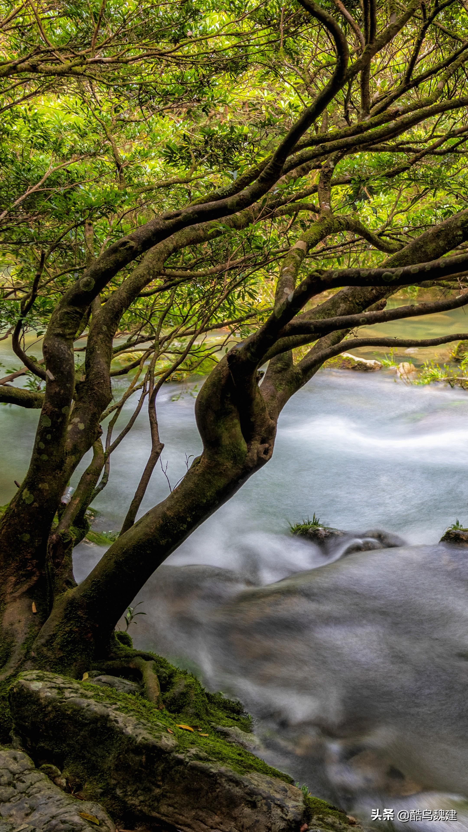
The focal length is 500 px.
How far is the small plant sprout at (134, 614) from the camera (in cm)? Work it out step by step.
Endpoints: (142, 602), (125, 632)
Physical size ≈ 29.8 cm
Size in the image = √((142 - 125)² + (632 - 602)²) = 34 px
Distance = focal length × physical size / size in the image = 500 × 29.8 / 34 = 438.2 cm
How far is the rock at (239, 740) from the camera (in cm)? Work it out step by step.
Endpoints: (212, 725), (260, 746)
Physical size ≈ 34.5 cm
Size in the image = √((260 - 212)² + (746 - 725)²) = 52 px
Distance = focal length × physical size / size in the image = 500 × 34.5 / 52 = 331.7 cm
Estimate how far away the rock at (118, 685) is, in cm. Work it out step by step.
Endpoints: (89, 678), (139, 692)
Physical size ≈ 30.7 cm
Size in the image = √((139 - 89)² + (692 - 678)²) = 52 px
Distance = focal length × physical size / size in the image = 500 × 30.7 / 52 = 295.2 cm
